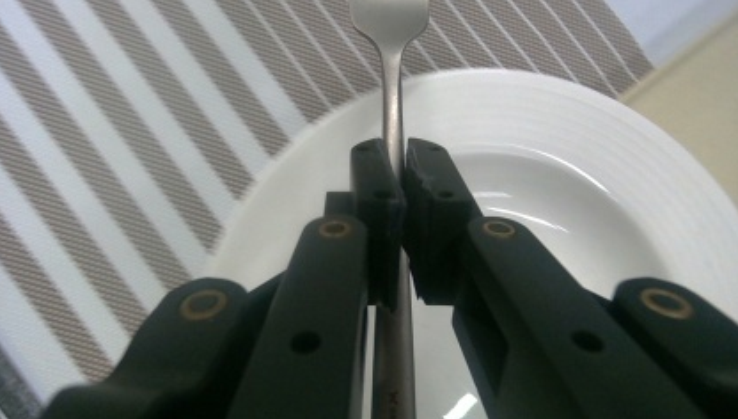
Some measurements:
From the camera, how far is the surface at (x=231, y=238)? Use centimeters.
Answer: 13 cm.
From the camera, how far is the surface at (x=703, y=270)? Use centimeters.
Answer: 15 cm.
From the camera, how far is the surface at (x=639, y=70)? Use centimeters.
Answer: 18 cm.
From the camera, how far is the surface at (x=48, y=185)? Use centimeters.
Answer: 15 cm.
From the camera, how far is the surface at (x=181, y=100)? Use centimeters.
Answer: 16 cm.
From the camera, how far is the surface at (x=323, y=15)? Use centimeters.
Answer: 17 cm.
